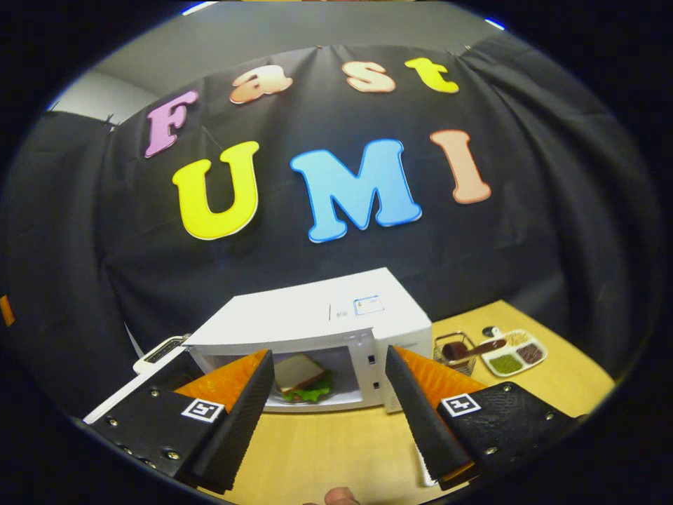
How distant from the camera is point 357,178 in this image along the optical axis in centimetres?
61.1

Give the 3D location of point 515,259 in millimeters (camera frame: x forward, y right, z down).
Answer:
(627, 661, 23)

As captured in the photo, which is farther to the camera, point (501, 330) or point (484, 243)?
point (484, 243)

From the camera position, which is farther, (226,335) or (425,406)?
(226,335)

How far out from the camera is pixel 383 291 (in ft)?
1.358

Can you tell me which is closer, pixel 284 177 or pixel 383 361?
pixel 383 361

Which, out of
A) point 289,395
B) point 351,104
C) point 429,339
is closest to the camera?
point 429,339

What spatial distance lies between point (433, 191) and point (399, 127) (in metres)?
0.262

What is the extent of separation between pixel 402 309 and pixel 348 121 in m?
0.624

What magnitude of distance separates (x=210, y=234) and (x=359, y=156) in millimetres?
506

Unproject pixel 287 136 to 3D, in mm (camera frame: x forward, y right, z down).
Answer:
(579, -142, -398)

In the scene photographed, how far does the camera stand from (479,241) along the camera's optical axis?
2.080ft

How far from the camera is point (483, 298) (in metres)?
0.642

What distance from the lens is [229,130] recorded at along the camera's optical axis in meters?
0.542

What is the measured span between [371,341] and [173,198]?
27.87 inches

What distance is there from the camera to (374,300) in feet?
1.238

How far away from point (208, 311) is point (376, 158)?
745 millimetres

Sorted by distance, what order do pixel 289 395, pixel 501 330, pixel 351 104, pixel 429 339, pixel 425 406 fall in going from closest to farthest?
1. pixel 425 406
2. pixel 429 339
3. pixel 289 395
4. pixel 501 330
5. pixel 351 104

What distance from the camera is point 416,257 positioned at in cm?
63.6

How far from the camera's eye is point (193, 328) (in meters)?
0.597

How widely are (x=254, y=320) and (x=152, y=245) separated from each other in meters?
0.535

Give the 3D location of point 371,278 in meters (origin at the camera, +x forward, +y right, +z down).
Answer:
(0.516, 0.082, 0.068)

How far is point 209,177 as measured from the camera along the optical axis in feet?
1.833
